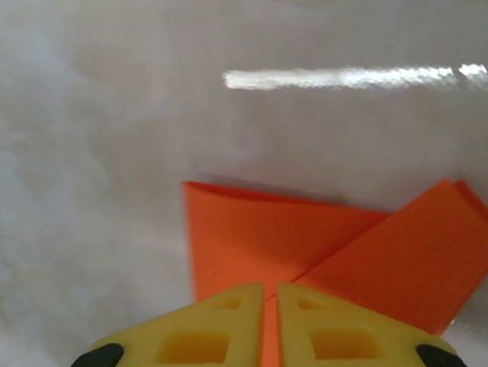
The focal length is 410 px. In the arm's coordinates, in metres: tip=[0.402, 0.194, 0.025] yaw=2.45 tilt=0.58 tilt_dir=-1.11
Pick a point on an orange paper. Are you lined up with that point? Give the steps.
Orange paper: at (269, 230)
Where the gripper would land: (291, 281)
Error right in the image ~ -0.007 m
Error up in the image ~ 0.011 m
Image right, in the arm's axes = (cos(yaw), sin(yaw)) = (cos(2.45), sin(2.45)) = (-0.770, 0.638)
Image up, in the arm's axes = (-sin(yaw), cos(yaw)) = (-0.638, -0.770)
Move = error right * image right + error up * image up = -0.007 * (-0.770, 0.638) + 0.011 * (-0.638, -0.770) = (-0.002, -0.013) m
Target = tip + move = (0.402, 0.194) + (-0.002, -0.013) = (0.400, 0.181) m
Distance to move = sqrt((-0.002)**2 + (-0.013)**2) = 0.013 m
Lined up (within 0.02 m)? 0.013 < 0.02, so yes
